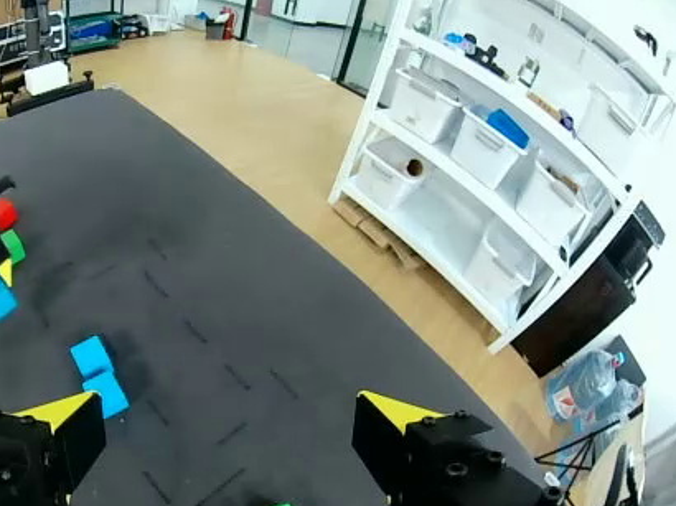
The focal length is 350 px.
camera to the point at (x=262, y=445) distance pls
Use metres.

The camera is 0.28 meters from the point at (x=262, y=445).

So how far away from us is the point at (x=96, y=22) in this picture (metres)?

It's 2.06 meters away.

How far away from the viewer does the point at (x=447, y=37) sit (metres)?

1.28 meters or so.

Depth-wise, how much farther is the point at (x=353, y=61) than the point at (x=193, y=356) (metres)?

That's about 2.73 meters.

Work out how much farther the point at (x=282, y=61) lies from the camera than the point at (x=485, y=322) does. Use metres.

Just about 1.60 meters.

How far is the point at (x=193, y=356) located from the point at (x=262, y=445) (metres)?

It's about 0.11 meters.

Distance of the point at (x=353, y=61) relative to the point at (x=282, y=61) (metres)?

They're about 0.75 meters apart.

